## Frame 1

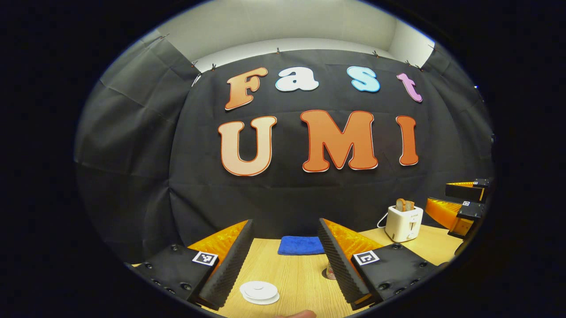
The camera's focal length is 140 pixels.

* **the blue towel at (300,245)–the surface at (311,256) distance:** 8.8 centimeters
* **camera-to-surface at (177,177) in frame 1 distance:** 63.3 centimeters
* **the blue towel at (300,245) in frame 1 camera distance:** 52.6 centimeters
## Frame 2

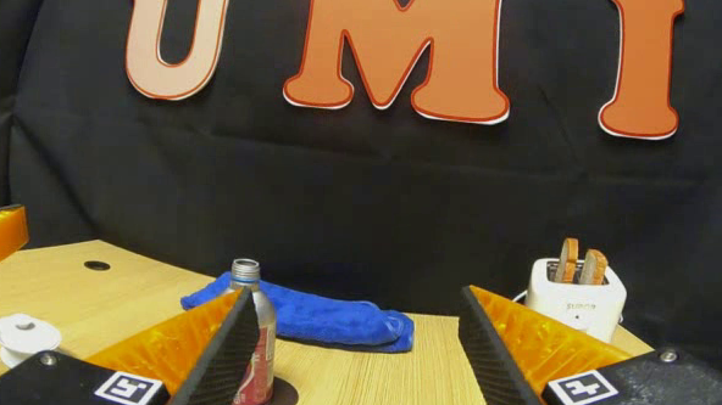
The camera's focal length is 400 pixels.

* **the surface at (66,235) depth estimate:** 67.4 centimeters
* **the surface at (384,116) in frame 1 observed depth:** 57.4 centimeters
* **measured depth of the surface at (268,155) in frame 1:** 65.4 centimeters
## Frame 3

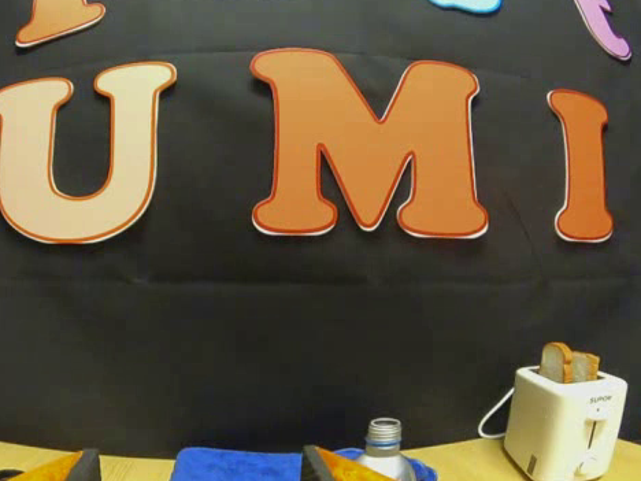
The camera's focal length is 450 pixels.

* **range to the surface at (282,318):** 61.7 centimeters
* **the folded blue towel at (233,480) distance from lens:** 50.1 centimeters
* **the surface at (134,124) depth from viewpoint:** 60.0 centimeters
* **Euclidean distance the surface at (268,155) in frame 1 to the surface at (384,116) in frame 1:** 65.8 centimeters
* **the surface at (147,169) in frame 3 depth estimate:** 59.8 centimeters
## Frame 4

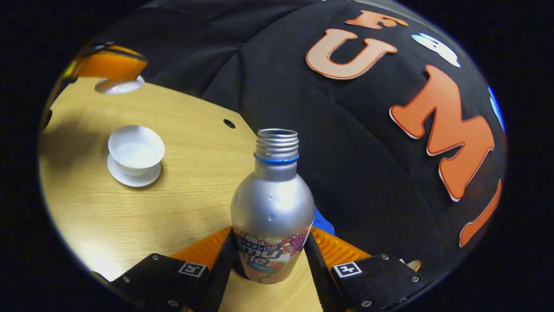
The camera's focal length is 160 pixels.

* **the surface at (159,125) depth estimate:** 28.9 centimeters
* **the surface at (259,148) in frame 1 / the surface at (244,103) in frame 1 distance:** 32.1 centimeters
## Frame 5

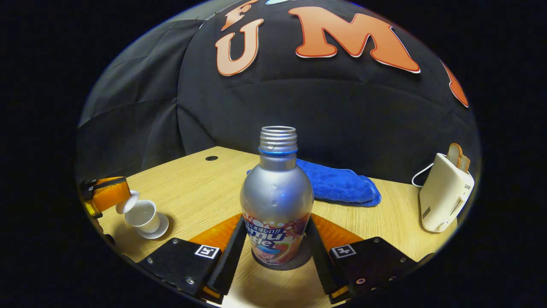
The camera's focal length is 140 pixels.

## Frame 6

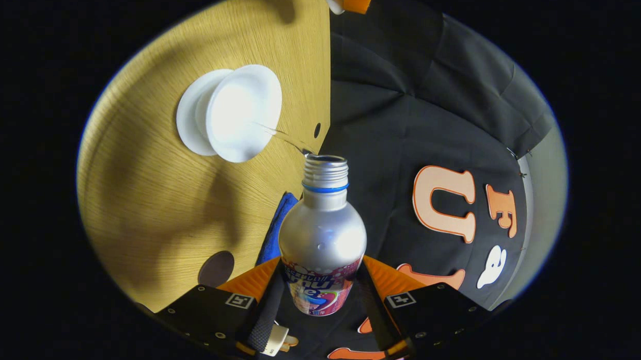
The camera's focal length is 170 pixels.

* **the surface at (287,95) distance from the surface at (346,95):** 40.3 centimeters
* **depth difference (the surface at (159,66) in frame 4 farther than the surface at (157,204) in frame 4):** 29.6 centimeters
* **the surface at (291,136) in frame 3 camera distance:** 61.6 centimeters
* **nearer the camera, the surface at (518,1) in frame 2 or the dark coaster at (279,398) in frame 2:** the dark coaster at (279,398) in frame 2
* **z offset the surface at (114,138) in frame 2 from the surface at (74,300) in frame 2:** 21.1 centimeters
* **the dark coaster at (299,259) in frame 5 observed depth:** 13.2 centimeters
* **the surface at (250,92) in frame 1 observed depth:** 72.7 centimeters
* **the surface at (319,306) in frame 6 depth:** 10.6 centimeters
